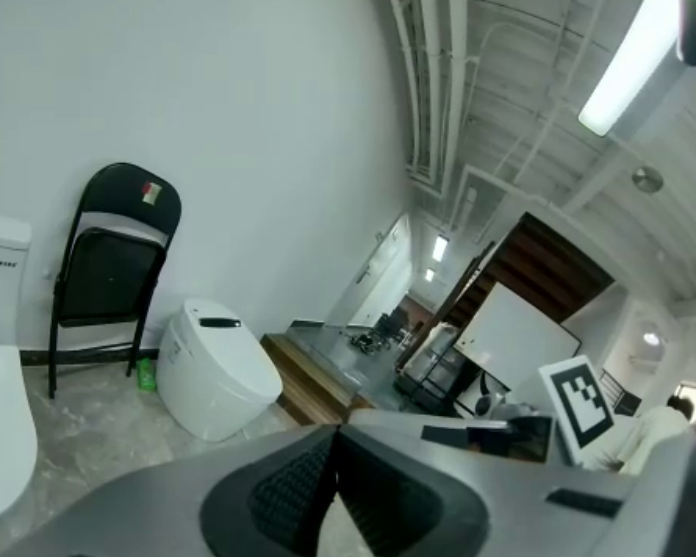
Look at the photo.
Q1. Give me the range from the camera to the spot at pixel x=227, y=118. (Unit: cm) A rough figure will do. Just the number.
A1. 90

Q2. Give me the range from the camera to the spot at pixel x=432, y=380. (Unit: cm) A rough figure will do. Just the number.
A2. 270

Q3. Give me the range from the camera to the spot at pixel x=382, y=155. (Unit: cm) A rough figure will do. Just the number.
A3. 217

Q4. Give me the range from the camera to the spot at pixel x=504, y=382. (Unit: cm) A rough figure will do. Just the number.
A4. 217

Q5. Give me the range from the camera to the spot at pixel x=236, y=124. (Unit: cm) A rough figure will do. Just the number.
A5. 96

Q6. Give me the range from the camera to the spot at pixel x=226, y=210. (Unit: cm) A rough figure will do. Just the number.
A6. 117

